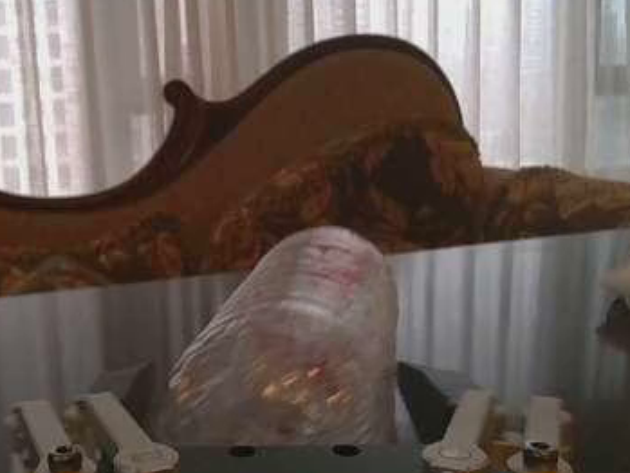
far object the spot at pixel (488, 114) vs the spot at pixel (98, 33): spot at pixel (488, 114)
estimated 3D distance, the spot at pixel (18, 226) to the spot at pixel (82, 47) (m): 0.86
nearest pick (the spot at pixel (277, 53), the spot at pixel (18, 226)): spot at pixel (18, 226)
